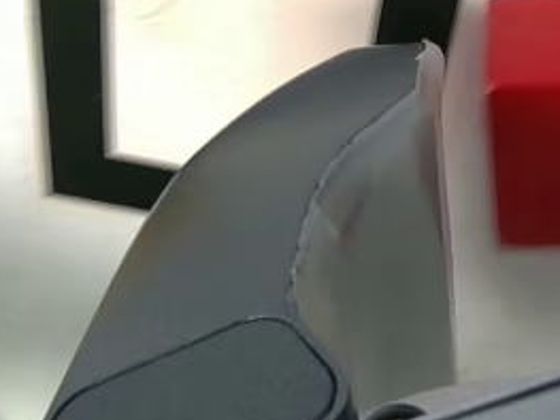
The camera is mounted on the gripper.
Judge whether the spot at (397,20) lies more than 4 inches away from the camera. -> yes
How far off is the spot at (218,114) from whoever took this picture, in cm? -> Somewhere near 21.0 centimeters.
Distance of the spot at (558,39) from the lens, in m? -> It's roughly 0.146 meters from the lens.
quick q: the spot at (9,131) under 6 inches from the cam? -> no
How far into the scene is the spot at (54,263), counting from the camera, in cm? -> Its depth is about 25.5 centimeters.
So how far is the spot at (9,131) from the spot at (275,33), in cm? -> The distance is about 7.9 centimeters.
